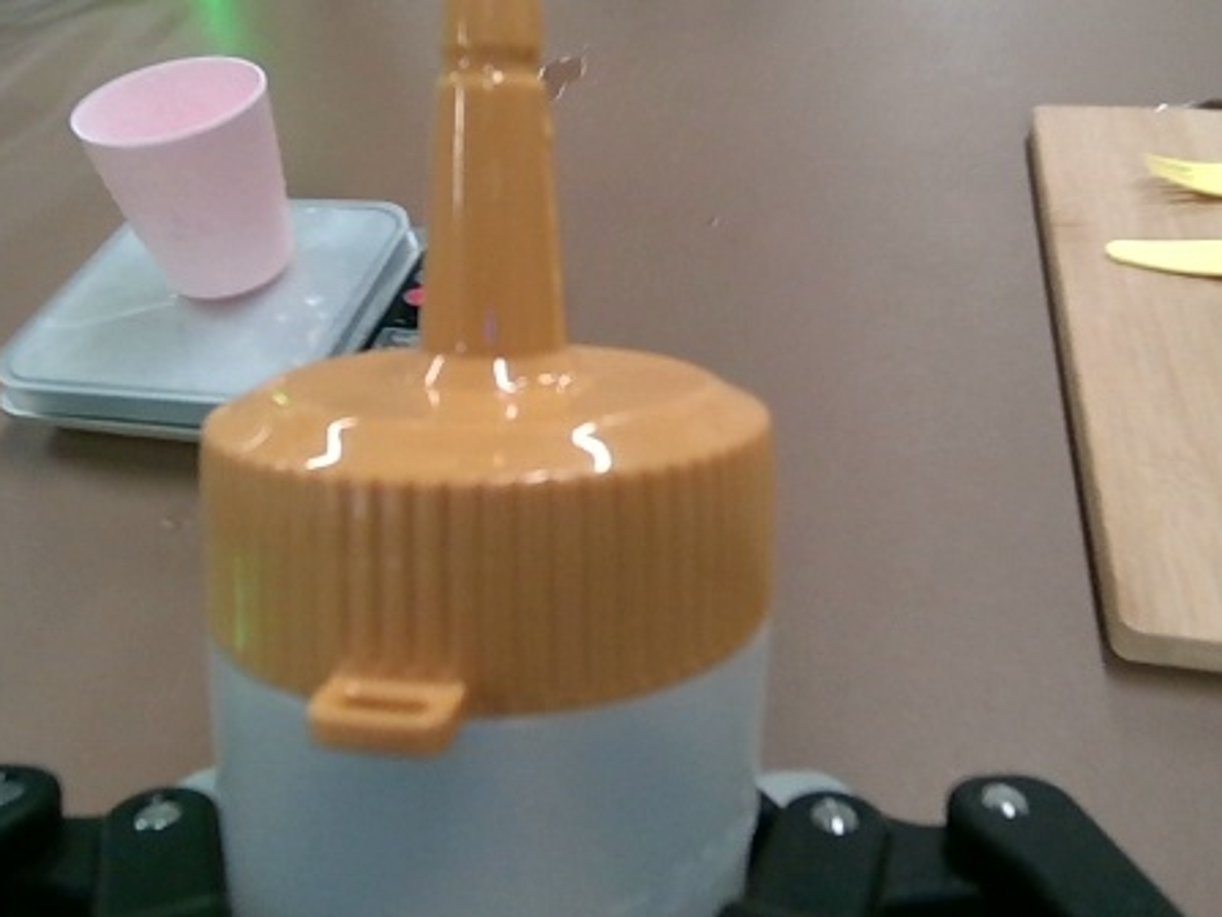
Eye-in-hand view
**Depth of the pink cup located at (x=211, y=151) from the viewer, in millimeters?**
402 millimeters

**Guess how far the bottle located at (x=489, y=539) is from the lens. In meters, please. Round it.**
0.08 meters

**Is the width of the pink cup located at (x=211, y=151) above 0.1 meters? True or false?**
false

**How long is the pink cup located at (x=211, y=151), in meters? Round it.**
0.10 meters

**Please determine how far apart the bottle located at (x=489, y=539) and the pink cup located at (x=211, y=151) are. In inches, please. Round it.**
14 inches

